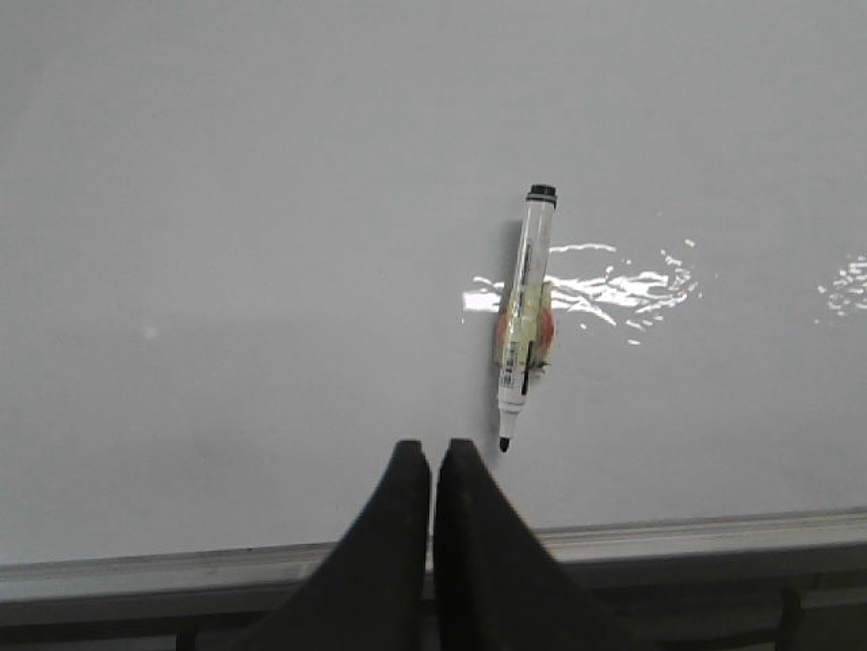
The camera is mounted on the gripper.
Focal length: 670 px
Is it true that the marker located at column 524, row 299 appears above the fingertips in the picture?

yes

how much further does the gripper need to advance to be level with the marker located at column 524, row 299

20.9 centimeters

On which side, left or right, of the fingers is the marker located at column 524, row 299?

right

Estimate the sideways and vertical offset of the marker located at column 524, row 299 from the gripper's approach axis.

right by 4.8 centimeters / down by 4.3 centimeters

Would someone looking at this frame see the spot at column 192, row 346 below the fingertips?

no

